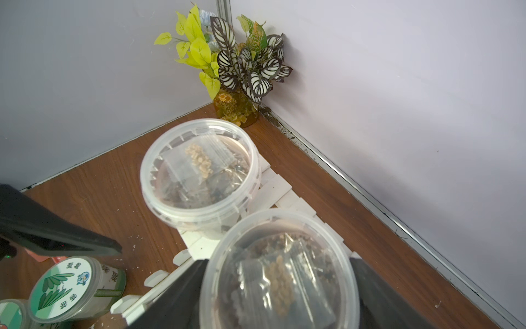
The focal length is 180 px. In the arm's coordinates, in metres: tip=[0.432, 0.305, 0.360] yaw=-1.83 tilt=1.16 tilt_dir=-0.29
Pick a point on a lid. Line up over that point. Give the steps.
Lid: pixel (280, 280)
Spot straight below the gripper: (282, 272)
Gap right in the picture ≈ -0.004 m
Gap up in the picture ≈ -0.006 m
Picture right, in the arm's axes = (cos(yaw), sin(yaw)) = (cos(-1.83), sin(-1.83)) = (-0.256, -0.967)
Picture up, in the arm's axes = (-sin(yaw), cos(yaw)) = (0.967, -0.256)
Move = gap right * picture right + gap up * picture up = -0.004 * (-0.256, -0.967) + (-0.006) * (0.967, -0.256) = (-0.005, 0.005) m
Target = tip + move = (0.432, 0.305) + (-0.005, 0.005) = (0.427, 0.310) m
Length of the move = sqrt((-0.005)^2 + 0.005^2) = 0.007 m
Lined up before moving (within 0.02 m)? 0.007 < 0.02, so yes
